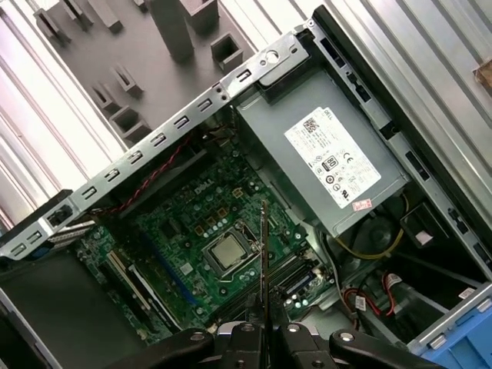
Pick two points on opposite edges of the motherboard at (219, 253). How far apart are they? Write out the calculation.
True size ≈ 24.1 cm
Opposite edges: (122, 311), (286, 214)
Apparent size = sqrt((286 - 122)^2 + (311 - 214)^2) = 191 px
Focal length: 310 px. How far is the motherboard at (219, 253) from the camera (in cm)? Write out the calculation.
Distance = focal length * true size / apparent size = 310 * 24.1 / 191 = 39.1 cm
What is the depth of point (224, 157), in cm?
38.3
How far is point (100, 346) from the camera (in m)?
0.30
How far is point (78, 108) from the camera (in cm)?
39.7
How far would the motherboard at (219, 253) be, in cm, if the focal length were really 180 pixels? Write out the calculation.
Distance = focal length * true size / apparent size = 180 * 24.1 / 191 = 22.7 cm
